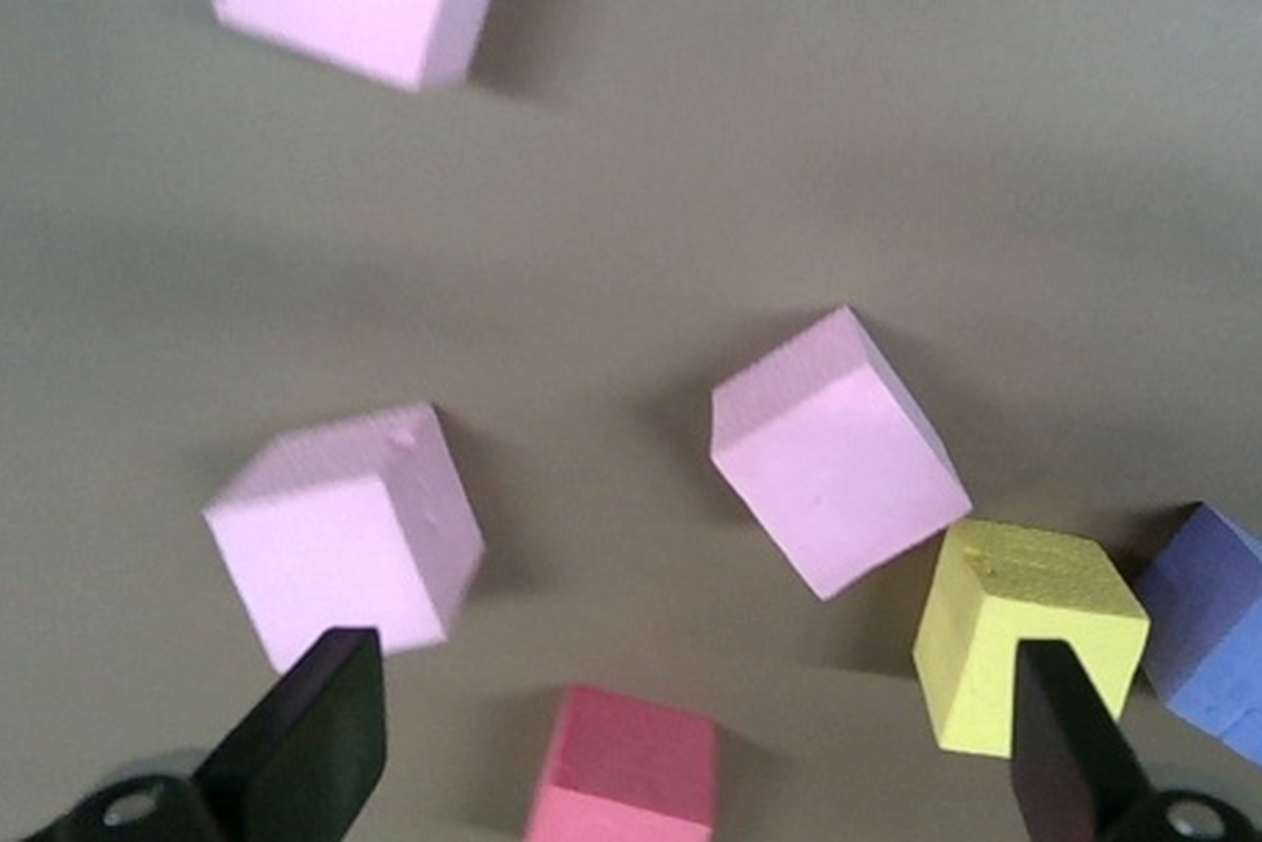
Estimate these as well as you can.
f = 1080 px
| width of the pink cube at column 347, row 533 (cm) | 8 |
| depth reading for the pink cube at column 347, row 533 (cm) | 34 |
